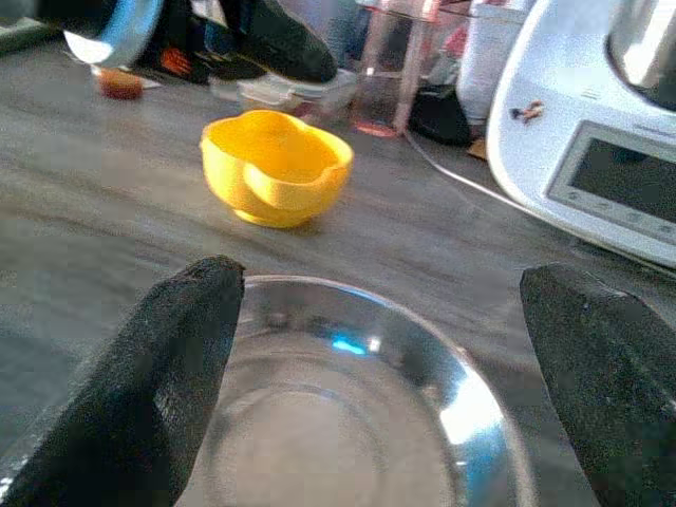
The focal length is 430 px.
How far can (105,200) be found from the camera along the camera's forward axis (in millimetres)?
305

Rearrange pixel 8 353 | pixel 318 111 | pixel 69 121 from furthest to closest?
pixel 318 111
pixel 69 121
pixel 8 353

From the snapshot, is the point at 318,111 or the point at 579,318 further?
the point at 318,111

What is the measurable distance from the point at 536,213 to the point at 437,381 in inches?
10.47

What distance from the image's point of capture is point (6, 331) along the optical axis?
0.197 meters

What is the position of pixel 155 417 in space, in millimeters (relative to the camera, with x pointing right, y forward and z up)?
(-27, 61, -25)

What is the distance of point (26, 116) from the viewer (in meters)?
0.403

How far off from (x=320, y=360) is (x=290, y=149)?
8.00 inches

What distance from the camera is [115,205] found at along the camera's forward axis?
30.1cm

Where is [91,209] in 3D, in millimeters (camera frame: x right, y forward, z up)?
(-170, 292, 24)

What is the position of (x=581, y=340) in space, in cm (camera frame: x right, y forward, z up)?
(4.5, 7.8, -1.8)

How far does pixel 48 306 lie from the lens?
0.213 meters

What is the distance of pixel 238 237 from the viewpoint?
0.298 metres

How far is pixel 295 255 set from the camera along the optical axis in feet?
0.961

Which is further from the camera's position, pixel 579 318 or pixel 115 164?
pixel 115 164

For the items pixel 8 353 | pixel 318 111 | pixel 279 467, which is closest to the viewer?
pixel 279 467

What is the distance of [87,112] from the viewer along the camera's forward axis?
1.438ft

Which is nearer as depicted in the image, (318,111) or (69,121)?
(69,121)

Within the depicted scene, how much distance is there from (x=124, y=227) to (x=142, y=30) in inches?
5.11

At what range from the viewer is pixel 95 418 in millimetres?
53

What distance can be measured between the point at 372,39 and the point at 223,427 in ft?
1.556

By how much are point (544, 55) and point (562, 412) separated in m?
0.429

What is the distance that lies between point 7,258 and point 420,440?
23.9 cm
